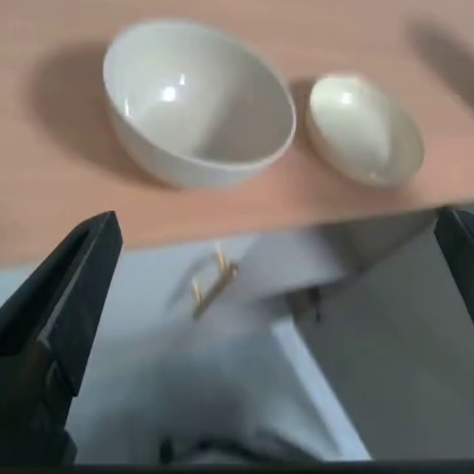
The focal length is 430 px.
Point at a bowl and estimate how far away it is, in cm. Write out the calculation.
Position in the image: (365, 138)
Endpoints: (309, 96), (418, 169)
Size in pixels = √((418 − 309)² + (169 − 96)²) = 131 px
Actual size ≈ 13.7 cm
Depth = focal length × actual size / size in pixels = 430 × 13.7 / 131 = 45.0 cm
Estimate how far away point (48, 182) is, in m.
0.282
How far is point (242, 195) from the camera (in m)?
0.346
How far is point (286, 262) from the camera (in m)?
0.799
